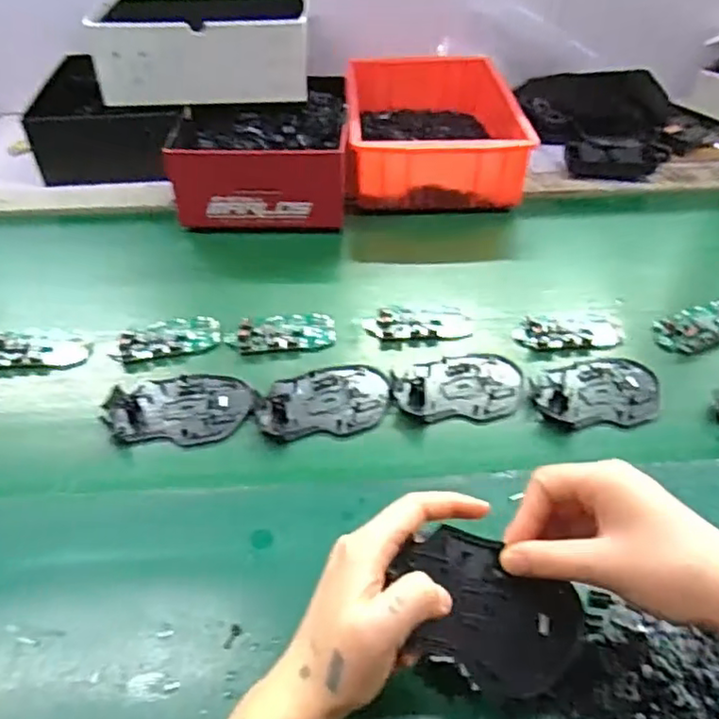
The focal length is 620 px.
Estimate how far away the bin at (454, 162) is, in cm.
79.5
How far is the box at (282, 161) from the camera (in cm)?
74.2
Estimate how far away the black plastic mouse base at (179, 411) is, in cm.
51.3
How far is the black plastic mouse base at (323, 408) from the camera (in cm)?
52.1
